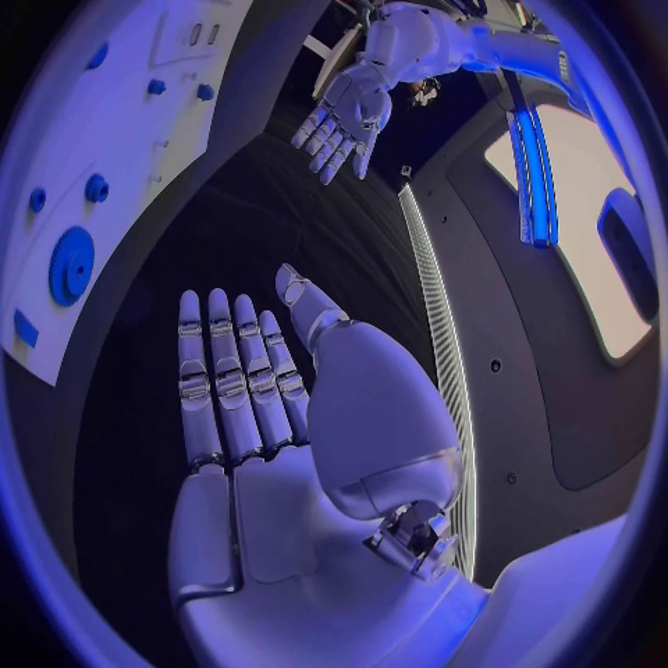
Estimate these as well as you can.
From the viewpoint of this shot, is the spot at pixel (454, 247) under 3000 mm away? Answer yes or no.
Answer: yes
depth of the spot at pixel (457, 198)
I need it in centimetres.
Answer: 152.5 cm
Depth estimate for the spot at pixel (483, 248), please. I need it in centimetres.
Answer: 120.5 cm
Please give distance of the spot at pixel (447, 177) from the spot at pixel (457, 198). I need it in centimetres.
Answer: 37.3 cm
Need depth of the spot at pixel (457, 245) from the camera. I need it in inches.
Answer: 56.9 in
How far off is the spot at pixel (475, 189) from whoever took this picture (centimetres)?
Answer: 134.0 cm
